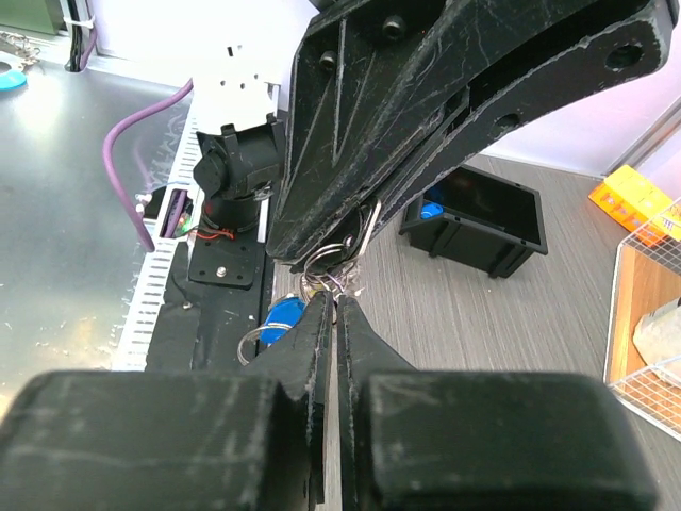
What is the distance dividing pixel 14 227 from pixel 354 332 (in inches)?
19.00

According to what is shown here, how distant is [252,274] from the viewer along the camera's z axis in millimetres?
472

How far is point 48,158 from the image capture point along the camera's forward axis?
1.636 ft

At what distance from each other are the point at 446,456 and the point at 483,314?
0.53 m

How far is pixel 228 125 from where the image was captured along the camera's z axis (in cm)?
37.9

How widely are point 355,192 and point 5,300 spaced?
42.0 centimetres

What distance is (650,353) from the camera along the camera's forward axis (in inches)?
20.58

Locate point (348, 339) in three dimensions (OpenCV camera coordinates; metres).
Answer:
(0.002, 0.020, 0.099)

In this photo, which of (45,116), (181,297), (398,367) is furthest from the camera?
(45,116)

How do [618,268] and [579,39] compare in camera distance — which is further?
[618,268]

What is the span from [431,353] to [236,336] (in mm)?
217

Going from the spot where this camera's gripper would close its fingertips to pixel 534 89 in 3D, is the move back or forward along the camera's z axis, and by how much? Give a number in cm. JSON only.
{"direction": "back", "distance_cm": 3.4}

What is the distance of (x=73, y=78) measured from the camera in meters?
0.59

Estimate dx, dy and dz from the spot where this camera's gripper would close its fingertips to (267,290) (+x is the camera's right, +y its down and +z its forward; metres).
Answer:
(-0.081, 0.022, 0.323)

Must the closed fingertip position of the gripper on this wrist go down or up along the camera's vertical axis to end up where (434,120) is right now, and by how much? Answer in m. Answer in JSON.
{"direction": "up", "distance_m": 0.056}

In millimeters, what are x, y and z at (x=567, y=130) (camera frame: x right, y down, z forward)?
(434, -240, 796)

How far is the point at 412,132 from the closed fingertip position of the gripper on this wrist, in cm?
6.5

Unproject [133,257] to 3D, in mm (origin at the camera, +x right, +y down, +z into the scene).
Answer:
(-227, 2, 451)

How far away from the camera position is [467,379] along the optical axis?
3.4 centimetres

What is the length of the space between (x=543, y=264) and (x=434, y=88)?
1.884ft

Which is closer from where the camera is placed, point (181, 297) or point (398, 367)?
point (398, 367)

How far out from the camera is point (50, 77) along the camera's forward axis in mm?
580

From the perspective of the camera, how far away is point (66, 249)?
436 mm

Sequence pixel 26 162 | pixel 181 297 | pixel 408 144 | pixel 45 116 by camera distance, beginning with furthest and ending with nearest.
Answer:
1. pixel 45 116
2. pixel 26 162
3. pixel 181 297
4. pixel 408 144

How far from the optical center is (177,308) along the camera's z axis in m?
0.43

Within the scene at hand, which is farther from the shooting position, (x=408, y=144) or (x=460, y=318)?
(x=460, y=318)

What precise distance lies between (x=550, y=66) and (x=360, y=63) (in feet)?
0.19
